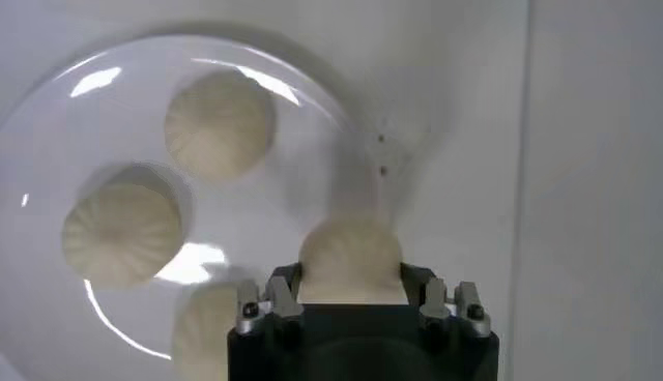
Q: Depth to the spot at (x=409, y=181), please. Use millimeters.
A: 357 mm from the camera.
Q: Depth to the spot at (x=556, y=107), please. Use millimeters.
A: 383 mm from the camera.
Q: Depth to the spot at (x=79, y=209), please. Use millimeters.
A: 282 mm from the camera.
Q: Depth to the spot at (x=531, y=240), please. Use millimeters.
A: 385 mm from the camera.
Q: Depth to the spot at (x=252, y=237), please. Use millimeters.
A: 323 mm from the camera.
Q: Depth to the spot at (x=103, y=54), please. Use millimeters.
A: 283 mm from the camera.
